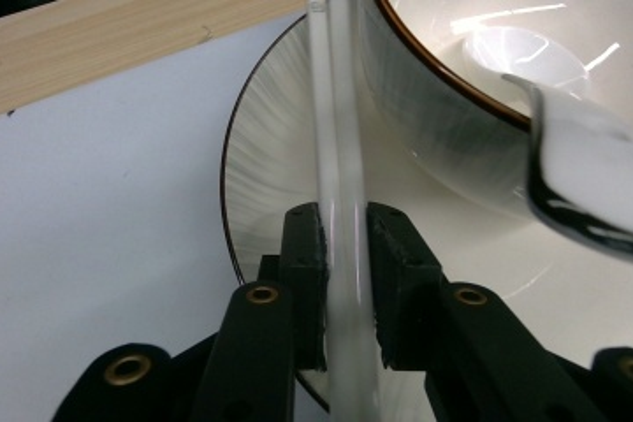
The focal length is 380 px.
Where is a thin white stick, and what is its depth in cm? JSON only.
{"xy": [352, 347], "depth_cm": 8.3}
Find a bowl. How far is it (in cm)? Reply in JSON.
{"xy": [461, 125], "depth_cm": 7.6}
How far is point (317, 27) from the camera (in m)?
0.13
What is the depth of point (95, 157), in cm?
15.3
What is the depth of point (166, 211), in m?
0.14
